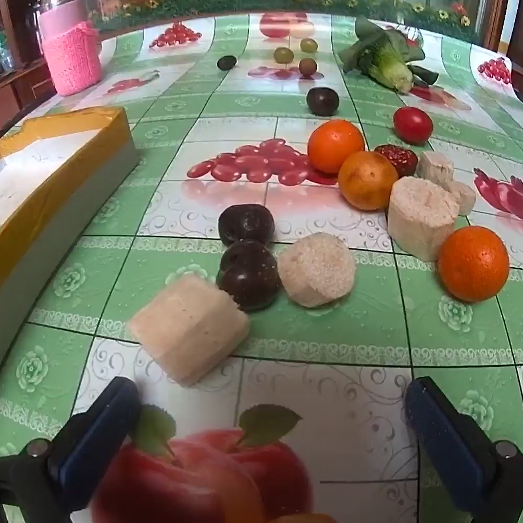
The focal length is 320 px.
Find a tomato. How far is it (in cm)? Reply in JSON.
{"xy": [413, 126], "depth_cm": 20.0}
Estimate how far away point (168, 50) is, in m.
0.407
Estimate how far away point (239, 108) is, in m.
0.248
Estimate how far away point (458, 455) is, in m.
0.066
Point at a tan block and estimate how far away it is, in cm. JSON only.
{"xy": [193, 323], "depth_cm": 9.8}
